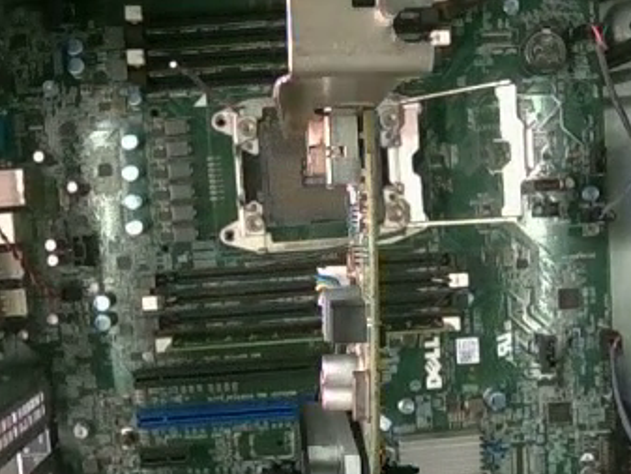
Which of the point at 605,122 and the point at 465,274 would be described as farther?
the point at 605,122

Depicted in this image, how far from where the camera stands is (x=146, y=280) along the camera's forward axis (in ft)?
1.189

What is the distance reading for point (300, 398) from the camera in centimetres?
36.7

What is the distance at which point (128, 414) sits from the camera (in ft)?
1.199

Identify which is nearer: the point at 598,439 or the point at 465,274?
the point at 465,274

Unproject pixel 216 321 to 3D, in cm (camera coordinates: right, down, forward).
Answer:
(-4.9, 4.2, 36.3)

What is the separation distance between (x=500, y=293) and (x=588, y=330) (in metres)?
0.050

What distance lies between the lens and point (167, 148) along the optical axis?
0.359 meters

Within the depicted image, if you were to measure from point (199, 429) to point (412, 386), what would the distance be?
0.361ft

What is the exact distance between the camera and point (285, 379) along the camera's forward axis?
366 mm

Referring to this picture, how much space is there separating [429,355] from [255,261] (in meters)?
0.100

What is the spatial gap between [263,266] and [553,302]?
5.82 inches

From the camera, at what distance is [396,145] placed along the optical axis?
1.186 ft

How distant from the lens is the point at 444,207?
37.0cm

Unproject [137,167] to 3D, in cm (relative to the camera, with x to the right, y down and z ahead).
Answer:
(-8.6, -3.3, 35.9)

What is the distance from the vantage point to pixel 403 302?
1.203ft

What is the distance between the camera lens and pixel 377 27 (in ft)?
0.444

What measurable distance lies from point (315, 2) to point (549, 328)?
28.1cm

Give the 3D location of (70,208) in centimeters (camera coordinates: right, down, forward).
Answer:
(-12.1, -1.4, 36.2)

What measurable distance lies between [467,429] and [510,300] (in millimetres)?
69
